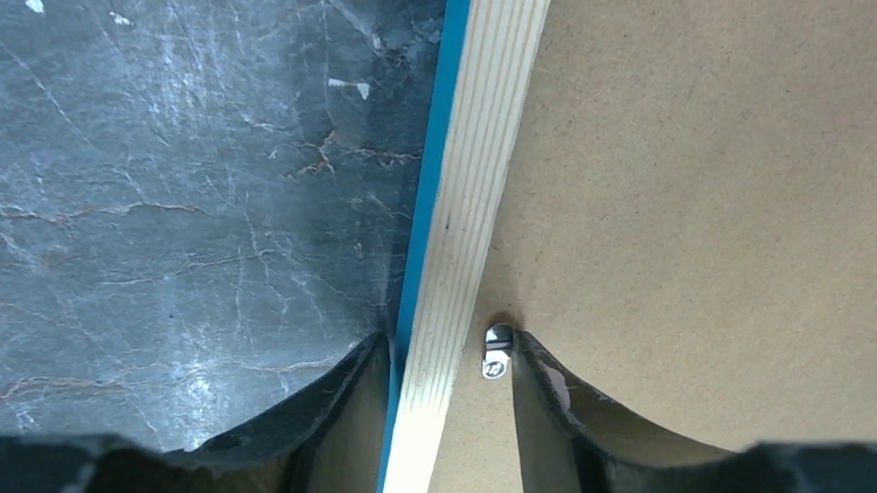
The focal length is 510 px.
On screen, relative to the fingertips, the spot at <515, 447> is lower.
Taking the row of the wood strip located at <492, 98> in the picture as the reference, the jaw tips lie below it.
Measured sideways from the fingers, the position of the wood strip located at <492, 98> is 10 mm to the right.
